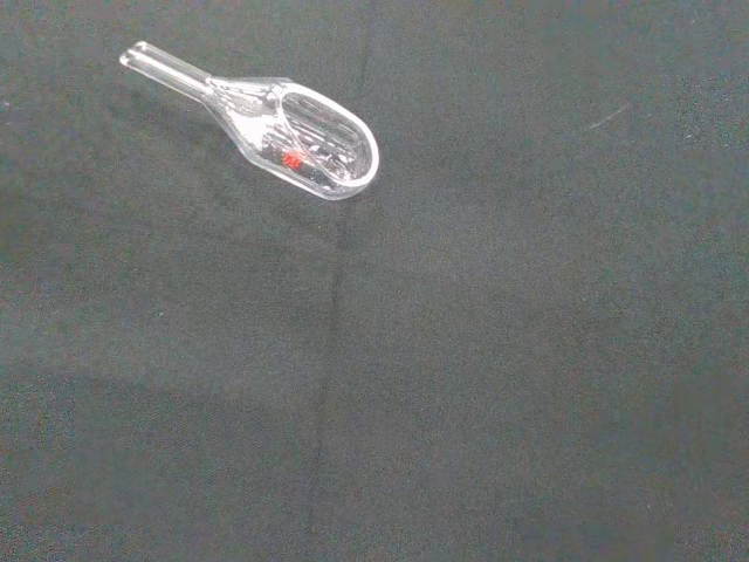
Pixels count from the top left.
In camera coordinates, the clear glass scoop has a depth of 30 cm.
